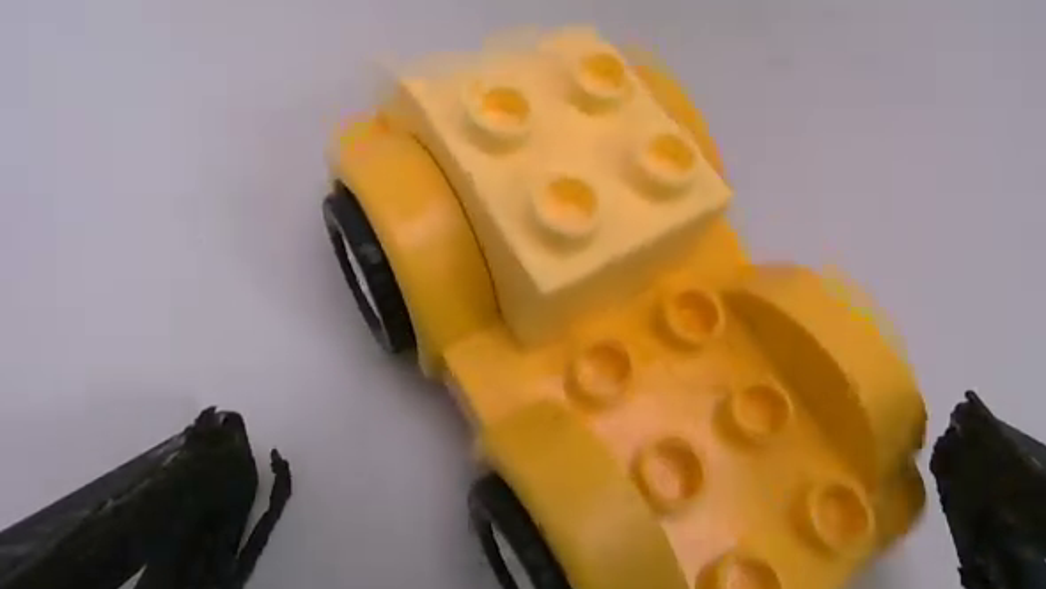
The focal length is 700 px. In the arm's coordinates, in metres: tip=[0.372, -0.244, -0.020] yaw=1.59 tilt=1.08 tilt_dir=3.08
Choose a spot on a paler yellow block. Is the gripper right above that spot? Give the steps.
Paler yellow block: at (559, 185)
Going straight down, the gripper lands at: (586, 451)
Gap right in the picture ≈ -0.006 m
Gap up in the picture ≈ 0.028 m
Picture right, in the arm's axes = (cos(yaw), sin(yaw)) = (cos(1.59), sin(1.59)) = (-0.019, 1.000)
Picture up, in the arm's axes = (-sin(yaw), cos(yaw)) = (-1.000, -0.019)
Move = gap right × picture right + gap up × picture up = -0.006 × (-0.019, 1.000) + 0.028 × (-1.000, -0.019) = (-0.028, -0.007) m
Goal = tip + move = (0.372, -0.244) + (-0.028, -0.007) = (0.344, -0.251) m
Distance to move = √((-0.028)² + (-0.007)²) = 0.029 m
Lined up (within 0.02 m)? 0.029 ≥ 0.02, so no
